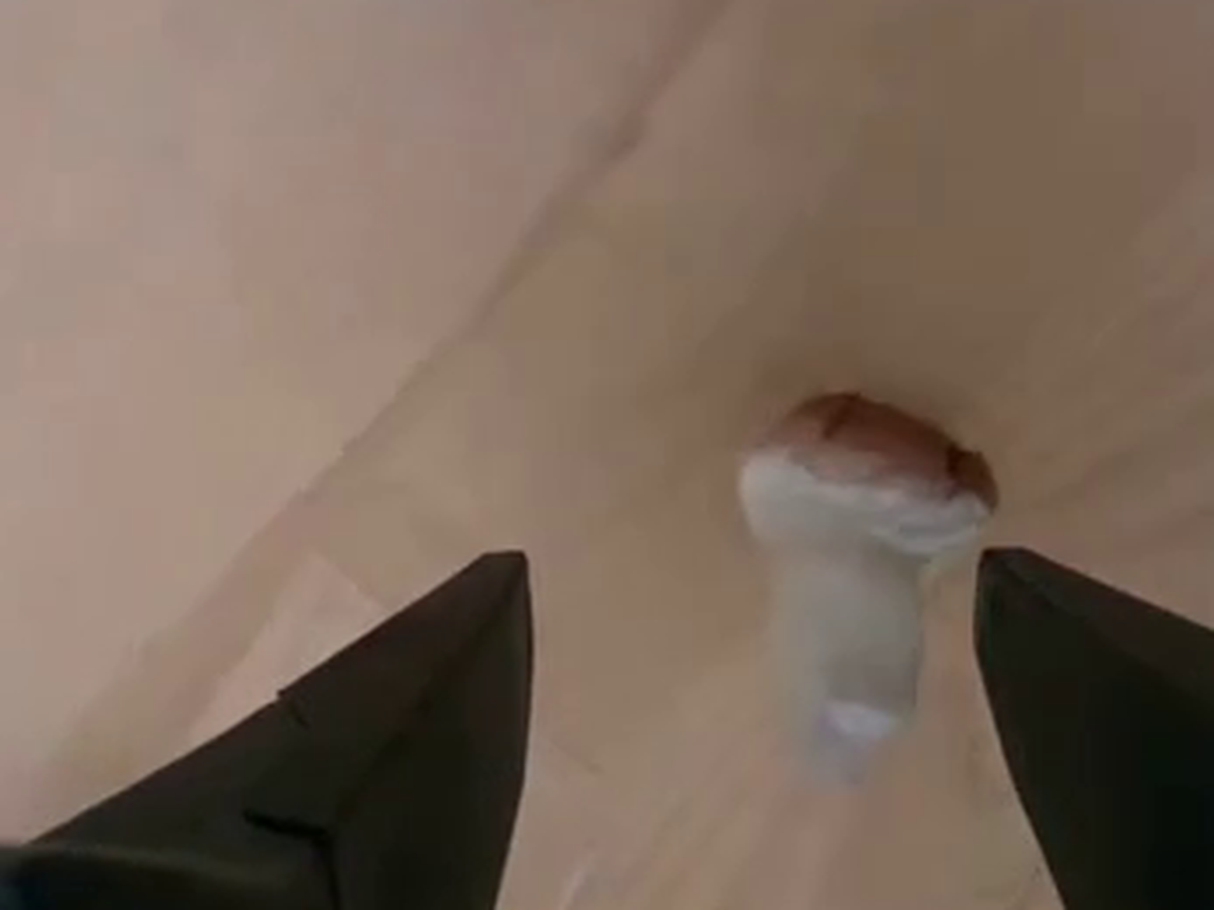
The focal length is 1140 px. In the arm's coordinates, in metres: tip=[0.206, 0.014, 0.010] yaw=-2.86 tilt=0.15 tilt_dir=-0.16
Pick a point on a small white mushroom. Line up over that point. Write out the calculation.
Small white mushroom: pixel (865, 495)
Spot straight below the gripper: (753, 588)
Error right in the picture ≈ 0.011 m
Error up in the picture ≈ 0.012 m
Picture right, in the arm's axes = (cos(yaw), sin(yaw)) = (cos(-2.86), sin(-2.86)) = (-0.961, -0.278)
Picture up, in the arm's axes = (-sin(yaw), cos(yaw)) = (0.278, -0.961)
Move = error right × picture right + error up × picture up = 0.011 × (-0.961, -0.278) + 0.012 × (0.278, -0.961) = (-0.007, -0.015) m
Target = tip + move = (0.206, 0.014) + (-0.007, -0.015) = (0.199, -0.001) m
Length of the move = √((-0.007)² + (-0.015)²) = 0.017 m
Lined up before the move (within 0.02 m)? 0.017 < 0.02, so yes
